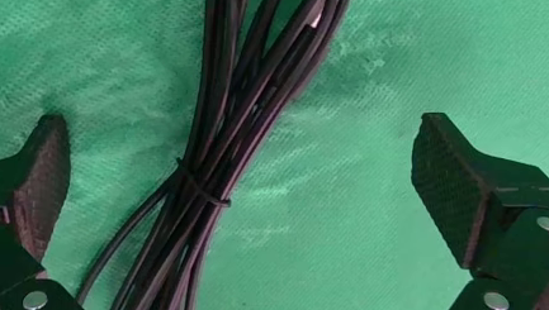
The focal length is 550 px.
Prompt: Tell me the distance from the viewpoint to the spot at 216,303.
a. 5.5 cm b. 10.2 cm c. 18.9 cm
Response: c. 18.9 cm

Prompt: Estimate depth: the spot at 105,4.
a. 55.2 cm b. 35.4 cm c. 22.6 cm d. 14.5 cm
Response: d. 14.5 cm

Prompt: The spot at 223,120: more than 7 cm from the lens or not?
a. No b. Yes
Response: b. Yes

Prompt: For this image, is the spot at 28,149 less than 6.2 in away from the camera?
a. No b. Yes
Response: b. Yes

